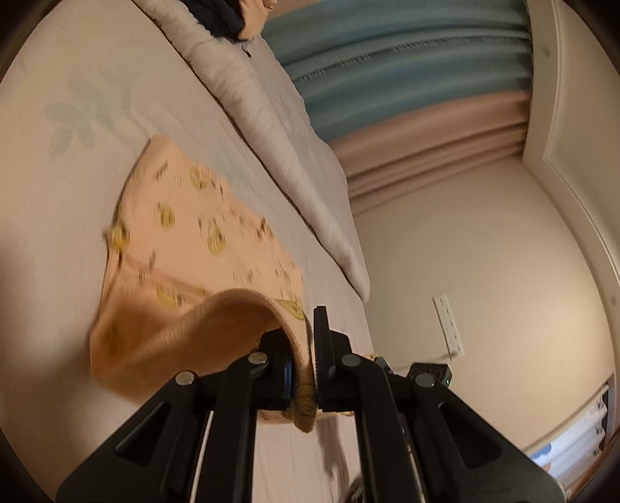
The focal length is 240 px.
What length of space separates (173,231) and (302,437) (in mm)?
397

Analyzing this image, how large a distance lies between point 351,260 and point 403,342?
2.678 ft

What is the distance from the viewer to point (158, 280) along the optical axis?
0.615 feet

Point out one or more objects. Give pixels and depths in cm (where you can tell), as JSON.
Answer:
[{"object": "white socket plate", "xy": [448, 325], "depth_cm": 123.1}, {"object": "plain cream wall", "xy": [484, 252], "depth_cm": 129.1}, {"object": "bed", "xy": [57, 193]}]

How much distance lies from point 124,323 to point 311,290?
464 millimetres

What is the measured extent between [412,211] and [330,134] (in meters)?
0.813

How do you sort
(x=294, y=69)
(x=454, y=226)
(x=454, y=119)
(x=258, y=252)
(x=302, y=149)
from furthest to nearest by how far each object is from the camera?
1. (x=454, y=226)
2. (x=454, y=119)
3. (x=294, y=69)
4. (x=302, y=149)
5. (x=258, y=252)

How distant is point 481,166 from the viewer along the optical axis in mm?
1465

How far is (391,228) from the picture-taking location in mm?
1568

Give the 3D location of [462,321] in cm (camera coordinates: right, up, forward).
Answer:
(95.5, -42.6, 121.1)

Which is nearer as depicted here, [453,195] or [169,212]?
[169,212]

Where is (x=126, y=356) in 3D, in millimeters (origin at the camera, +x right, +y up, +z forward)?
(-144, -82, 132)

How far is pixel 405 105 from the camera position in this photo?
3.353ft

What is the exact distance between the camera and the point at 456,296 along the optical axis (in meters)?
1.277

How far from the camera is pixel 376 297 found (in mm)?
1449

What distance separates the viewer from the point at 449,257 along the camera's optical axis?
137.0cm

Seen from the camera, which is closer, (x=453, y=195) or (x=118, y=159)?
(x=118, y=159)

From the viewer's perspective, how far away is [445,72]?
0.852 meters
